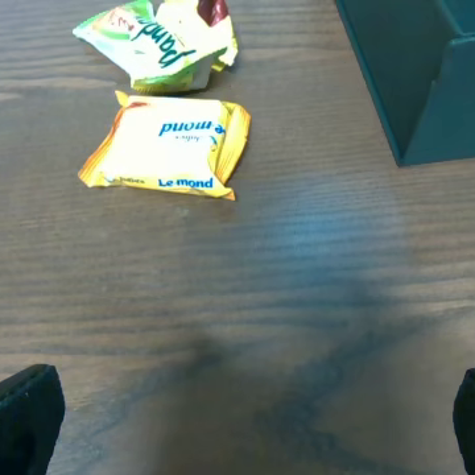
For alignment with the green packet near (165, 54), the direction of travel is left.
The forward distance from the fingertips along the gripper's axis to the yellow packet near (170, 147) is 14.4 centimetres.
The tool-frame vertical offset from the gripper line to the green packet near (165, 54) comes out to 5.9 centimetres up.
Moving straight along its axis, the tool tip reaches the level of the green packet near (165, 54) after 18.6 centimetres.
With respect to the fingers, the yellow packet near (170, 147) is located on the left.
